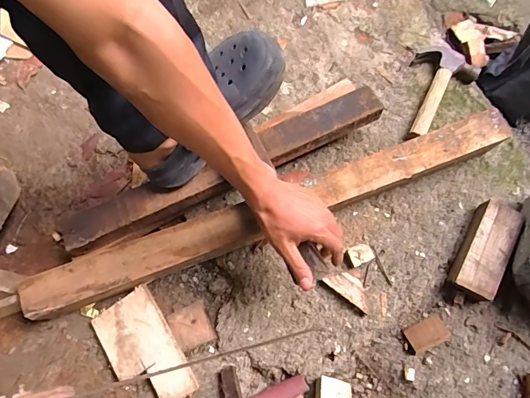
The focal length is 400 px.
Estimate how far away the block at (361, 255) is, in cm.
65.5
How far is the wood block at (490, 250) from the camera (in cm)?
65.0
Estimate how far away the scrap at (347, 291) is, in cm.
63.6
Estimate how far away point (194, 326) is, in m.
0.60
